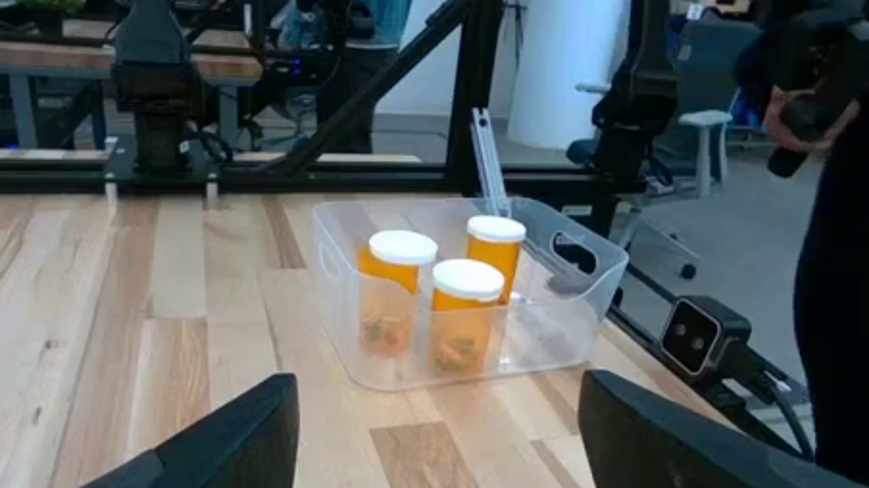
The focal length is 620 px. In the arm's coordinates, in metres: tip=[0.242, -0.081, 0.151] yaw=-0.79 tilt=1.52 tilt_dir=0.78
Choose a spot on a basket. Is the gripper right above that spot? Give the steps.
Basket: pixel (558, 306)
Where the gripper would land: below the image
Offset right in the image ≈ 0.107 m
Offset up in the image ≈ 0.278 m
Image right, in the arm's axes = (cos(yaw), sin(yaw)) = (cos(-0.79), sin(-0.79)) = (0.704, -0.710)
Image up, in the arm's axes = (-sin(yaw), cos(yaw)) = (0.710, 0.704)
Move = offset right × image right + offset up × image up = 0.107 × (0.704, -0.710) + 0.278 × (0.710, 0.704) = (0.273, 0.120) m
New position = tip + move = (0.242, -0.081) + (0.273, 0.120) = (0.515, 0.039) m
Length of the move = √(0.273² + 0.120²) = 0.298 m
Lined up (within 0.02 m)? 0.298 ≥ 0.02, so no
